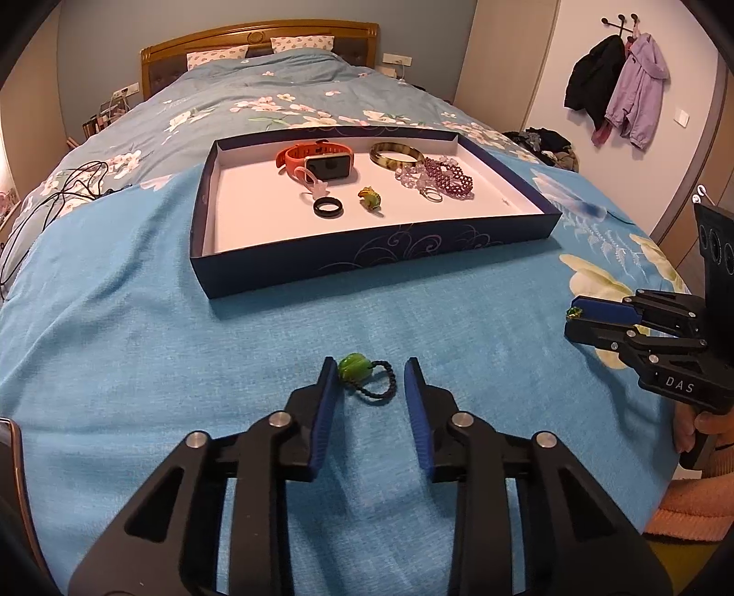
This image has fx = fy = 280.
Say which is nearer to the lens: point x=220, y=363 or point x=388, y=238.

Point x=220, y=363.

What's the depth to point x=302, y=240?

13.9 centimetres.

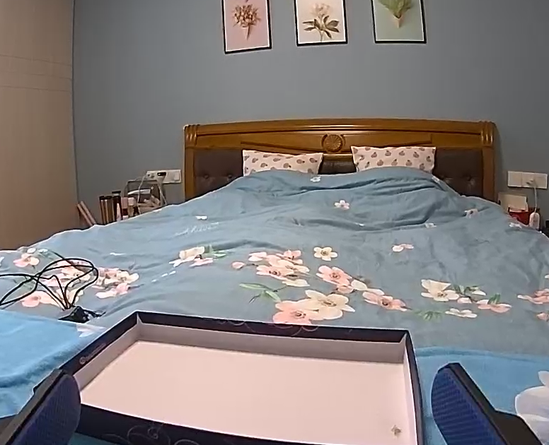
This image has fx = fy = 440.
Say which is nearer to the lens: point x=475, y=194 or point x=412, y=298.

Point x=412, y=298.

What's the depth to point x=35, y=46?

241.3 centimetres.

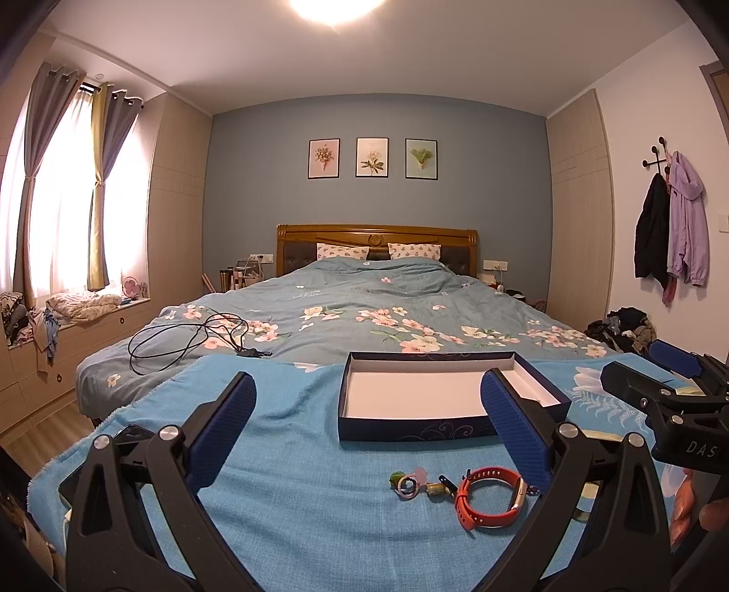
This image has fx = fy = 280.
Say which is nearer to the lens: point x=314, y=226 or point x=472, y=362.

Point x=472, y=362.

What's the depth to point x=511, y=431?

7.8 centimetres.

